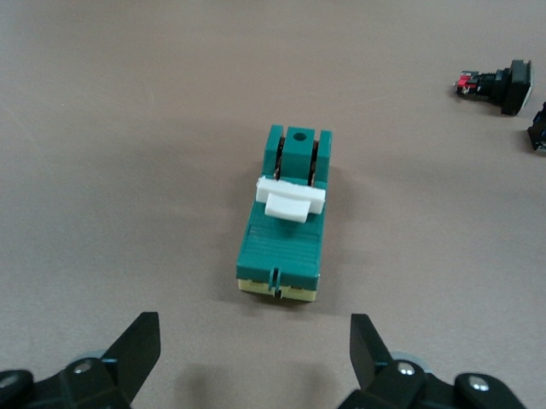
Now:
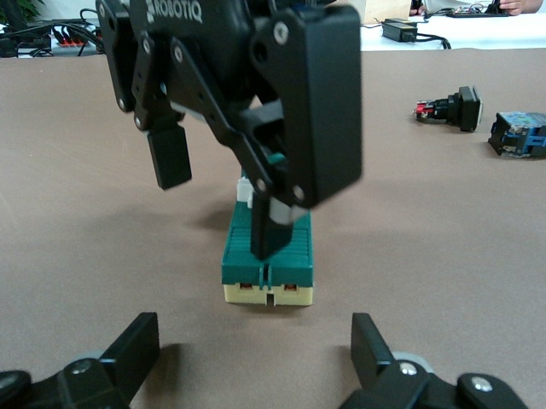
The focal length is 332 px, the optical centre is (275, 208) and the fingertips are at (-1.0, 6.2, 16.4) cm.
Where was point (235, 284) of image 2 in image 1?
[247, 279]
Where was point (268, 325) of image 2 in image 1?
[274, 316]
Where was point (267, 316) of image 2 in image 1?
[274, 308]
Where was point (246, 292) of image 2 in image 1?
[257, 286]
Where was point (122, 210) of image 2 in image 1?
[148, 180]
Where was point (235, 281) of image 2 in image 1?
[248, 278]
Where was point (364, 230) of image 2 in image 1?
[375, 227]
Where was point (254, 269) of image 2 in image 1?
[265, 272]
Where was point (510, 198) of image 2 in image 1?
[531, 204]
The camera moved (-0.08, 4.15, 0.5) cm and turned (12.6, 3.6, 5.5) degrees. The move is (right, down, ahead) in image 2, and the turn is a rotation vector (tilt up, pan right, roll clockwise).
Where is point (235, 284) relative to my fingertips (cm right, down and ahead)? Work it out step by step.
Same point in image 1: (247, 279)
Lens distortion: small
Corrected for the turn = (247, 279) rotated by (-12.6, -3.6, -5.5) degrees = (234, 365)
Parallax in y = 365 - 284 = 81 px
Pixels from centre = 365 - 208 = 157 px
Depth = (focal length * move down - pixels from centre * move ahead) / parallax = (332 * 4.15 - 157 * 0.5) / 81 = (1377.8 - 78.5) / 81 = 1299.3 / 81 = 16.0 cm
Right of the camera = (x - centre x) * depth / focal length = (235 - 275) * 16.0 / 332 = -1.9 cm
Down from the camera = (y - centre y) * depth / focal length = (284 - 208) * 16.0 / 332 = 3.7 cm
Offset = (right, down, depth) - fingertips = (-1.9, 3.7, 16.0) - (-1.0, 6.2, 16.4) = (-0.9, -2.5, -0.4) cm
If I closed now, would that point be between the fingertips? no
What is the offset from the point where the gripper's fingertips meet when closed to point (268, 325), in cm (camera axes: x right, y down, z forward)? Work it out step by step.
Same point in image 1: (274, 316)
Lens distortion: small
Corrected for the turn = (274, 316) rotated by (-12.6, -3.6, -5.5) degrees = (267, 405)
Parallax in y = 405 - 325 = 80 px
Pixels from centre = 405 - 208 = 197 px
Depth = (focal length * move down - pixels from centre * move ahead) / parallax = (332 * 4.15 - 197 * 0.5) / 80 = (1377.8 - 98.5) / 80 = 1279.3 / 80 = 16.0 cm
Right of the camera = (x - centre x) * depth / focal length = (268 - 275) * 16.0 / 332 = -0.3 cm
Down from the camera = (y - centre y) * depth / focal length = (325 - 208) * 16.0 / 332 = 5.6 cm
Offset = (right, down, depth) - fingertips = (-0.3, 5.6, 16.0) - (-1.0, 6.2, 16.4) = (0.7, -0.6, -0.4) cm
If I closed now, would that point be between the fingertips? yes
